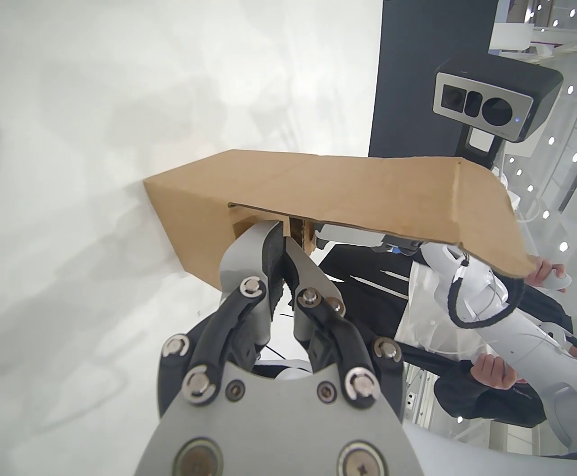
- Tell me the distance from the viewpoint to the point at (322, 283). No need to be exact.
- 4 inches
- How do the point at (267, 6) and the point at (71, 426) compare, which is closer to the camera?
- the point at (71, 426)
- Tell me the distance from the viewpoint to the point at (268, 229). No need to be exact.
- 4 inches
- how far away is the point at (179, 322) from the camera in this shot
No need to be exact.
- 8 inches
